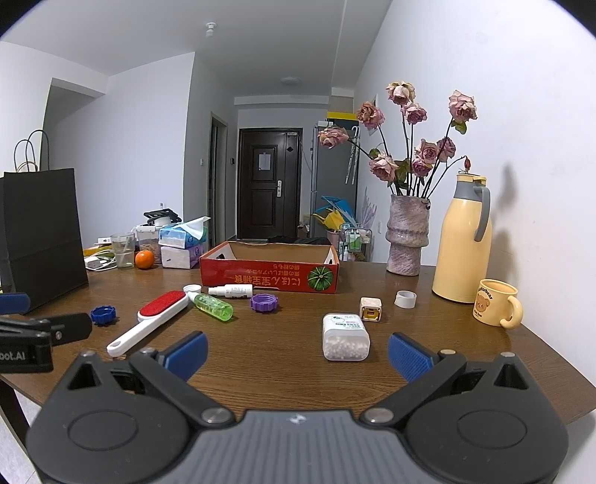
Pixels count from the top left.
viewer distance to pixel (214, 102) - 3297 mm
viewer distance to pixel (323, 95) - 4093 mm
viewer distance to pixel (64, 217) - 513 mm
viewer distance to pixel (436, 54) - 860 mm
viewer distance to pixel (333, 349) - 372 mm
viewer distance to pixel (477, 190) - 526 mm
